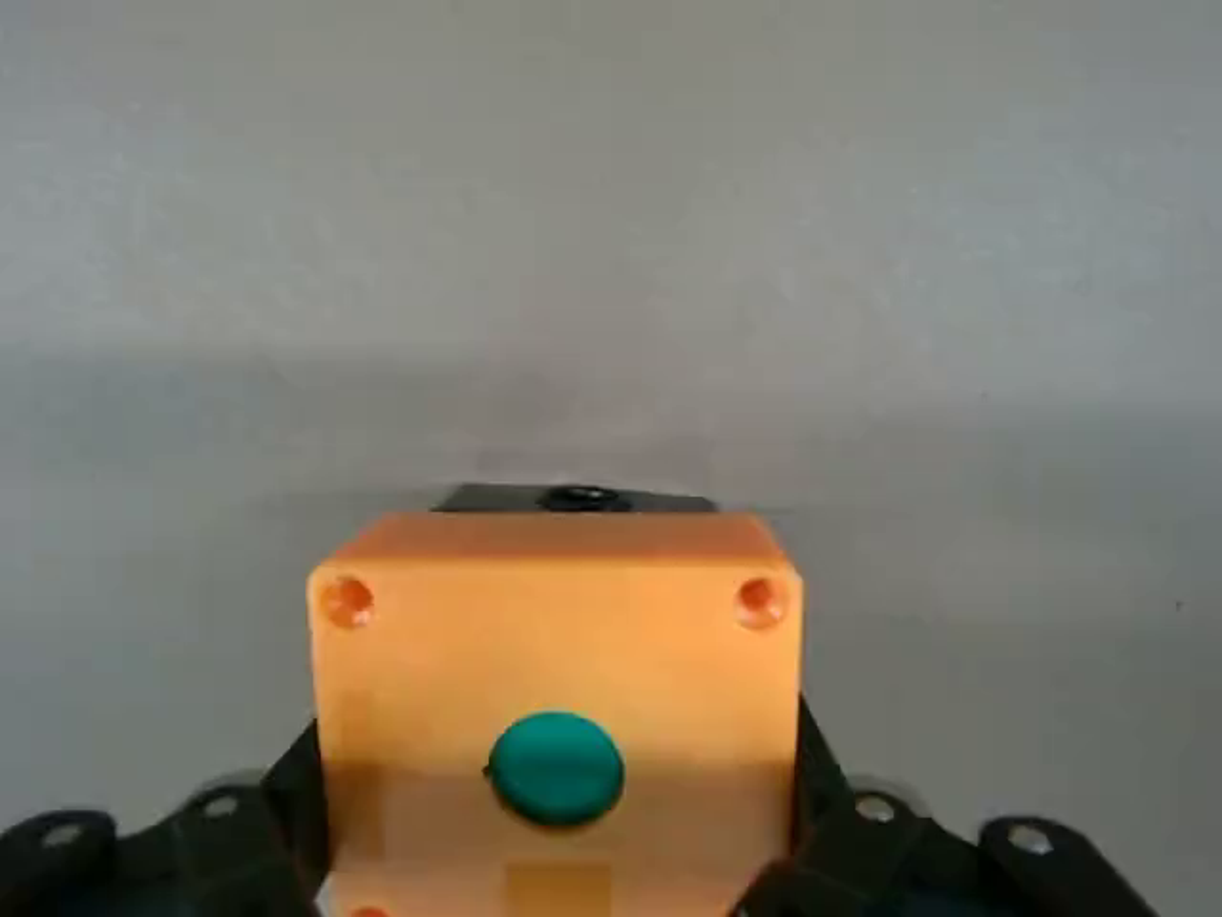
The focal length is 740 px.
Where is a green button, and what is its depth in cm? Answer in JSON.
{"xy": [556, 768], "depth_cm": 11.8}
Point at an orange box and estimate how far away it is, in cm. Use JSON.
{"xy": [552, 688], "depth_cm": 11.6}
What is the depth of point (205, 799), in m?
0.100
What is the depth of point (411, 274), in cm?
18.3
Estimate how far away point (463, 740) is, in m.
0.117
